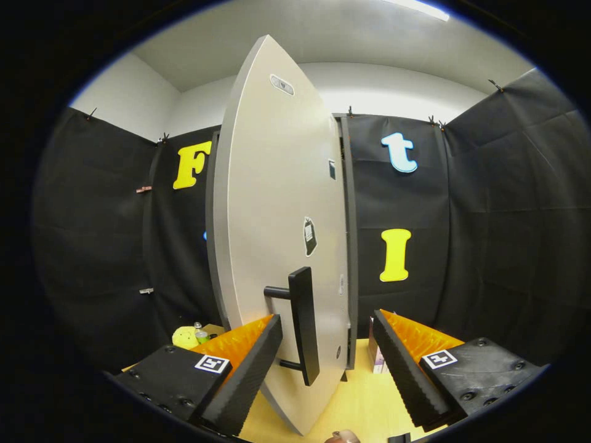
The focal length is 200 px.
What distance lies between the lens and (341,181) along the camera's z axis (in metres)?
0.431

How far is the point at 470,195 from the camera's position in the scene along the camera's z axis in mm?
711

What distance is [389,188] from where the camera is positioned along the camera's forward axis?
905 millimetres

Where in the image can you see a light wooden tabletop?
(357, 400)

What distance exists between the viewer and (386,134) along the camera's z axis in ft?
3.020

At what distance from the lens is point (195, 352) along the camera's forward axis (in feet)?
0.235

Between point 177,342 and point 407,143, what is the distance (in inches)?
61.78

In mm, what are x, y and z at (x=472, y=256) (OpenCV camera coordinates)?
(833, 188, 672)

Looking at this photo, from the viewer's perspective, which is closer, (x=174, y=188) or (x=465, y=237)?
(x=465, y=237)

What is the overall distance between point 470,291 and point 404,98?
1.381 metres

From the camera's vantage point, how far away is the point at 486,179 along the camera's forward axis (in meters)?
0.585

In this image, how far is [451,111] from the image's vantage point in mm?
869

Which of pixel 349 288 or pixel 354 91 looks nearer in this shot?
pixel 349 288

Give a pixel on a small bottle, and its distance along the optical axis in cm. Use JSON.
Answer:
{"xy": [201, 335], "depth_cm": 60.5}

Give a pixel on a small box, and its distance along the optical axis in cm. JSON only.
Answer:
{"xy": [377, 360], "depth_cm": 46.0}

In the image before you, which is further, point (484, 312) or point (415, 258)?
point (415, 258)

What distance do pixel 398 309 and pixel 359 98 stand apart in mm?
1440

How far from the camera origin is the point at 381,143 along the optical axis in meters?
0.918

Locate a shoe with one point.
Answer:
[341,437]

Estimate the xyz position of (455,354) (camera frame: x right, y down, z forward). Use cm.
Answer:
(6.9, 7.0, 4.9)

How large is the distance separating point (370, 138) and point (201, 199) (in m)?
0.941

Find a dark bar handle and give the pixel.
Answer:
(303, 323)
